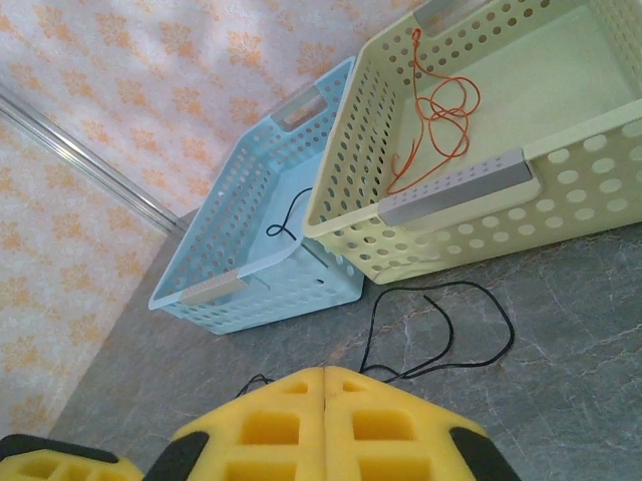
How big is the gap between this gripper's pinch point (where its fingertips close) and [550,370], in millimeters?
155

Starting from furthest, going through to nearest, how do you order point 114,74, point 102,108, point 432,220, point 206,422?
point 102,108 → point 114,74 → point 432,220 → point 206,422

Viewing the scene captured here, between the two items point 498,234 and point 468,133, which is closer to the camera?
point 498,234

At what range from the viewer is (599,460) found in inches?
6.41

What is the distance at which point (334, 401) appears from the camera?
0.073m

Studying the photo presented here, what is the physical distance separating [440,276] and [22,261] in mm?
681

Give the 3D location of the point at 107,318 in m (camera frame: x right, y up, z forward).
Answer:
(-0.397, -0.148, 0.712)

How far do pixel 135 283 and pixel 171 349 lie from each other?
0.336 meters

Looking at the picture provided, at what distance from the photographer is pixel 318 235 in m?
0.251

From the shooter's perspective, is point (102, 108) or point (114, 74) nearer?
point (114, 74)

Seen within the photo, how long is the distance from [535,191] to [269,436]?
180 millimetres

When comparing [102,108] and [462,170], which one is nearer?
[462,170]

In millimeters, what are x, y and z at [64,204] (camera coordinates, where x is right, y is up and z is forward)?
(-471, 59, 703)

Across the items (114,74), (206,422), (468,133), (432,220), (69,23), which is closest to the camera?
(206,422)

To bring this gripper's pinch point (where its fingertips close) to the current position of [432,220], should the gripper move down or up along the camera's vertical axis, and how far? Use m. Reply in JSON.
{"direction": "up", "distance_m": 0.045}

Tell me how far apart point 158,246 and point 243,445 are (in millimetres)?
829

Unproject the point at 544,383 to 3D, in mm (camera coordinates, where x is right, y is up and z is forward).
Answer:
(109, -73, 194)

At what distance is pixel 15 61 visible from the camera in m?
0.610

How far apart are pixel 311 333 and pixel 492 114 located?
24.7cm

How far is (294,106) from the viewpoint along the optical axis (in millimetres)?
504

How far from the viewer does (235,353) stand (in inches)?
15.24

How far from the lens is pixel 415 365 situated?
9.75 inches

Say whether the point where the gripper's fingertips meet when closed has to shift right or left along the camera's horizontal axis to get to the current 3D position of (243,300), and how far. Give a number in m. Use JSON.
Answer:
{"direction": "left", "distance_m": 0.071}

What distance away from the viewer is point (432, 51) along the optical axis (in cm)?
42.0

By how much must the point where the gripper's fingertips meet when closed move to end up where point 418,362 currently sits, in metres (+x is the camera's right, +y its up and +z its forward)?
(0.059, -0.044, 0.154)

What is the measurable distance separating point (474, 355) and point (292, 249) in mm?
130

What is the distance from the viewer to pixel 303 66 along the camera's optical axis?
0.499 meters
